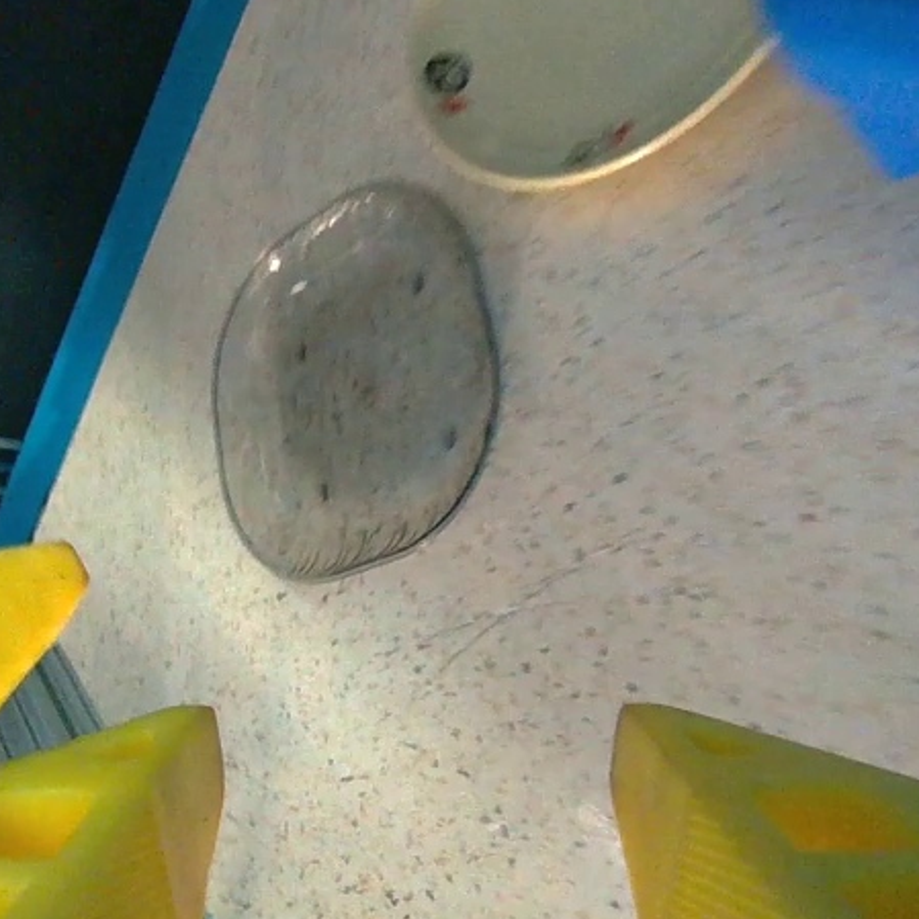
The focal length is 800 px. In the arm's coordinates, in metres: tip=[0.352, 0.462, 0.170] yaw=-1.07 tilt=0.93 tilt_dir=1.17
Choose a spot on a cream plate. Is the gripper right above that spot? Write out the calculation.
Cream plate: at (561, 62)
Where the gripper would land: (786, 676)
Gap right in the image ≈ -0.049 m
Gap up in the image ≈ 0.200 m
Image right, in the arm's axes = (cos(yaw), sin(yaw)) = (cos(-1.07), sin(-1.07)) = (0.480, -0.877)
Image up, in the arm's axes = (-sin(yaw), cos(yaw)) = (0.877, 0.480)
Move = gap right × image right + gap up × image up = -0.049 × (0.480, -0.877) + 0.200 × (0.877, 0.480) = (0.152, 0.139) m
Target = tip + move = (0.352, 0.462) + (0.152, 0.139) = (0.504, 0.601) m
Length of the move = √(0.152² + 0.139²) = 0.206 m
Lined up (within 0.02 m)? 0.206 ≥ 0.02, so no
